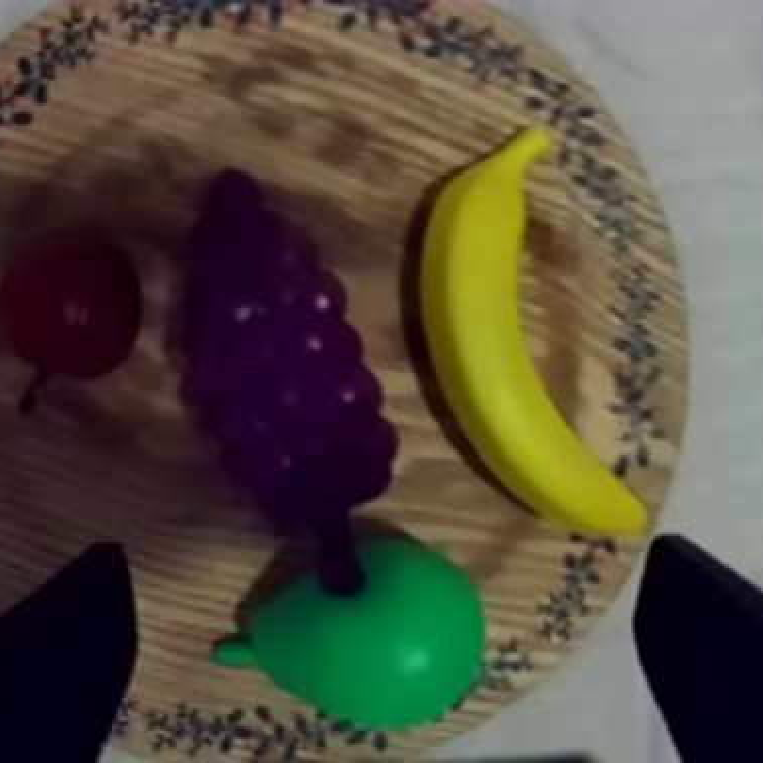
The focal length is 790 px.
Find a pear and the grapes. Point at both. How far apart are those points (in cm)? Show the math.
Pear: at (370, 628), depth ≈ 24.0 cm
Grapes: at (276, 376), depth ≈ 22.9 cm
Difference across the image ≈ 8.3 cm
Depth difference = 24.0 - 22.9 = 1.1 cm
Straight-line distance = sqrt(difference across the image^2 + depth difference^2) = sqrt(8.3^2 + 1.1^2) = 8.4 cm
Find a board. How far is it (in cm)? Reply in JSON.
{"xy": [96, 488], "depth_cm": 27.7}
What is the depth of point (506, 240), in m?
0.26
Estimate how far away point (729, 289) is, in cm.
32.2
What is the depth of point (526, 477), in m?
0.27
